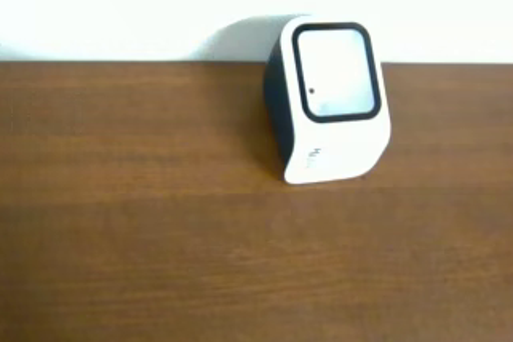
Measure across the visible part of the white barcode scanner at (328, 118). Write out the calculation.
Physical size ≈ 14.6 cm
Endpoints: (309, 17), (340, 178)
Apparent size = √((340 - 309)² + (178 - 17)²) = 164 px
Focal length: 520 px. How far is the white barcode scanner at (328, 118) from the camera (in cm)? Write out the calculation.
Depth = focal length · physical size / apparent size = 520 · 14.6 / 164 = 46.3 cm
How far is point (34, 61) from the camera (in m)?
0.49
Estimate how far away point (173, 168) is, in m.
0.47
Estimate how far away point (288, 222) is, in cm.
46.7
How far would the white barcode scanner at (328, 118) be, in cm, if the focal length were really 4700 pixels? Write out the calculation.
Depth = focal length · physical size / apparent size = 4700 · 14.6 / 164 = 418.4 cm
